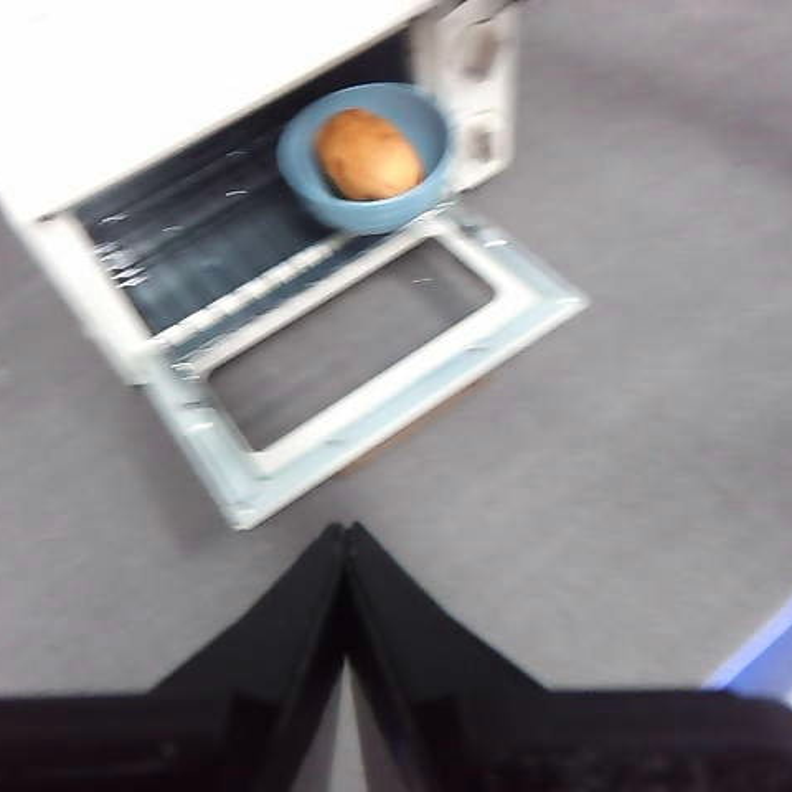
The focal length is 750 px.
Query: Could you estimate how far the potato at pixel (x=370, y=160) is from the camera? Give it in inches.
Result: The potato at pixel (x=370, y=160) has a depth from the camera of 20.7 in.
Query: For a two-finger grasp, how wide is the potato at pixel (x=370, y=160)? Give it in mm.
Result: The physical width of the potato at pixel (x=370, y=160) comes out to 61 mm.
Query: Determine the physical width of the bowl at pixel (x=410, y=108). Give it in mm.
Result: The bowl at pixel (x=410, y=108) measures 117 mm across.
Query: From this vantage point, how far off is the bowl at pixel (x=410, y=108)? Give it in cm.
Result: From where the picture was taken, the bowl at pixel (x=410, y=108) is about 53.8 cm away.
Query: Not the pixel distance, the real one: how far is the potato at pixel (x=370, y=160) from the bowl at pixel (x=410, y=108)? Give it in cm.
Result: From the potato at pixel (x=370, y=160) to the bowl at pixel (x=410, y=108) it is 5.1 cm.
